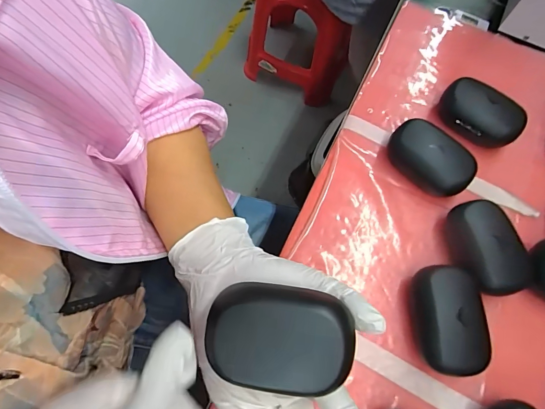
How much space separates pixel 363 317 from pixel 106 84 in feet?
0.633

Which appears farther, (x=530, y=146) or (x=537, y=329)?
(x=530, y=146)

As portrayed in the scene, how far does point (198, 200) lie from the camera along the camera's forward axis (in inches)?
10.61

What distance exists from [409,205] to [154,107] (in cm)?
25.6

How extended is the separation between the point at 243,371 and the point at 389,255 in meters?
0.189

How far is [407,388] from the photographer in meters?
0.283

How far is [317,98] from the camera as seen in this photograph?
1.328m

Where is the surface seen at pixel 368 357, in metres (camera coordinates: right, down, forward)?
(0.081, 0.130, 0.289)

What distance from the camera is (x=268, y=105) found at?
4.436 ft

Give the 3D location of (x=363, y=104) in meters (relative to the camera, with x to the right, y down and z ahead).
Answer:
(0.104, -0.114, 0.391)

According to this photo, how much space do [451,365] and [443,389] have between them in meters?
0.036

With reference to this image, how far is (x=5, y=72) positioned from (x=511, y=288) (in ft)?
1.237

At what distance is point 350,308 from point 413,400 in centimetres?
14.2

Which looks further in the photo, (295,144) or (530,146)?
(295,144)

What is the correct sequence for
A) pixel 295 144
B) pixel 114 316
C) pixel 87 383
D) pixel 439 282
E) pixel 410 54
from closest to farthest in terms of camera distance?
pixel 87 383
pixel 114 316
pixel 439 282
pixel 410 54
pixel 295 144

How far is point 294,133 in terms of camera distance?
4.351ft

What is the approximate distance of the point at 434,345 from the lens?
272 mm

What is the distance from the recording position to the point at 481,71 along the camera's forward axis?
42.7 centimetres

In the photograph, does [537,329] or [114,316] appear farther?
[537,329]

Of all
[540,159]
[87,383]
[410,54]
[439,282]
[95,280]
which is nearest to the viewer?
[87,383]

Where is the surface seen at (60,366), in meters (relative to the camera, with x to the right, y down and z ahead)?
(-0.118, 0.090, 0.190)

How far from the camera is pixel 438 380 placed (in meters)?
0.287

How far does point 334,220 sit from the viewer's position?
33.6 centimetres
